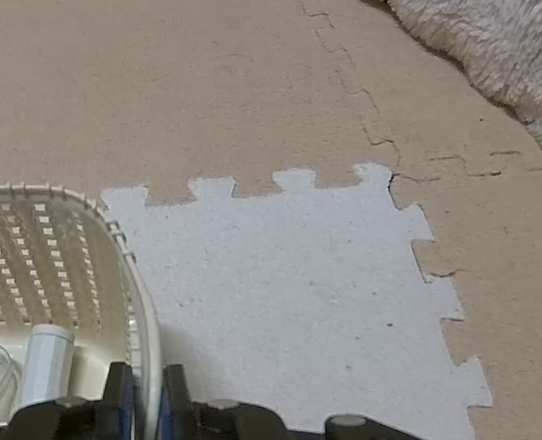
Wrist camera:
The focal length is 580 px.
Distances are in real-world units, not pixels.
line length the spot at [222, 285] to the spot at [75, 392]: 8.7 cm.
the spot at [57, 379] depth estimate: 21.5 cm.
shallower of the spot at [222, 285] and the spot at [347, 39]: The spot at [222, 285].
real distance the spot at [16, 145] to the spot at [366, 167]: 20.8 cm.
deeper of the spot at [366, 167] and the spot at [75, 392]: The spot at [366, 167].
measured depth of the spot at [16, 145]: 32.1 cm.
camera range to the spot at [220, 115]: 35.0 cm.
